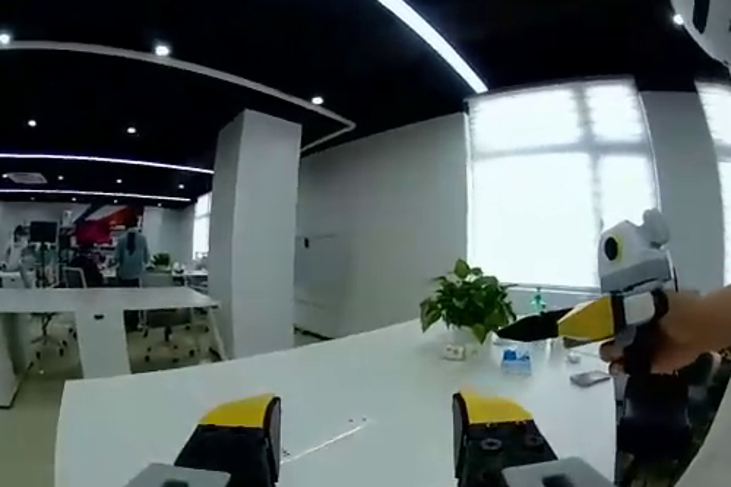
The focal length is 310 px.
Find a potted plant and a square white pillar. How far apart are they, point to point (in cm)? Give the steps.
Potted plant: pixel (470, 301), depth ≈ 107.1 cm
Square white pillar: pixel (252, 250), depth ≈ 273.9 cm
Offset across the image ≈ 142.5 cm
Depth offset = 273.9 - 107.1 = 166.8 cm
Straight-line distance = √(offset across the image² + depth offset²) = √(142.5² + 166.8²) = 219.4 cm
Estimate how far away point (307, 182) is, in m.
4.12
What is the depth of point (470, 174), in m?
2.63
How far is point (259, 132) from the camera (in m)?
2.71
